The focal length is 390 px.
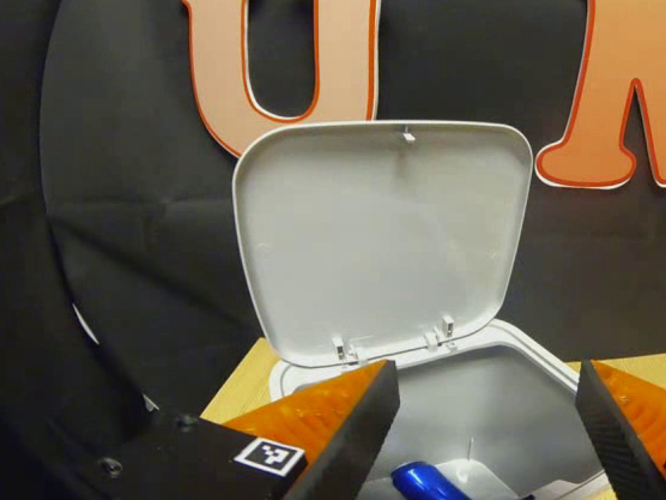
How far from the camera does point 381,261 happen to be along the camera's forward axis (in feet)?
0.910

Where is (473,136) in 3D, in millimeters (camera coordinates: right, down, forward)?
(92, -87, 234)

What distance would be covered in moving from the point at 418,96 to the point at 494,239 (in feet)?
0.643

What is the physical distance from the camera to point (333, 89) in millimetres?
390

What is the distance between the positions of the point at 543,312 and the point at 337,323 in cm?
35.5

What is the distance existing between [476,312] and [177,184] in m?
0.460

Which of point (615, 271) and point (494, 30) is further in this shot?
point (615, 271)

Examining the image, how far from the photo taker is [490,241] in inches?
11.33

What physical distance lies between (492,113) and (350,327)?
0.919 ft

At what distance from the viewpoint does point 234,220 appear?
56.5 cm

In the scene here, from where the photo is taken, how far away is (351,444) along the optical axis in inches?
4.15

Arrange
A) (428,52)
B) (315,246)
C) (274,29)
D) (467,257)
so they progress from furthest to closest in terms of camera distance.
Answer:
(274,29), (428,52), (467,257), (315,246)

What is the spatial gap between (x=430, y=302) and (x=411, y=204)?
0.336ft

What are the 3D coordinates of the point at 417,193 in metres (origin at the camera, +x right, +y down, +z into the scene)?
(0.057, -0.043, 0.252)

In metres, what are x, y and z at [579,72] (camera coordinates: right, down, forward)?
(0.237, -0.206, 0.289)

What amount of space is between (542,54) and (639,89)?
11.8 cm

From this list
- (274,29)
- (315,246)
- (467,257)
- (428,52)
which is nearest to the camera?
(315,246)

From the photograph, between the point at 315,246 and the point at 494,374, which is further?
the point at 494,374

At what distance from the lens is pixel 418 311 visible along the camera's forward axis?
30.9 cm

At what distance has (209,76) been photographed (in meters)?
0.446

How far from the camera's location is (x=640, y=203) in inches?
13.69

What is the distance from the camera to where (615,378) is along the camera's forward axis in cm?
10.1

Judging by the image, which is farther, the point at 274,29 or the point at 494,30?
the point at 274,29
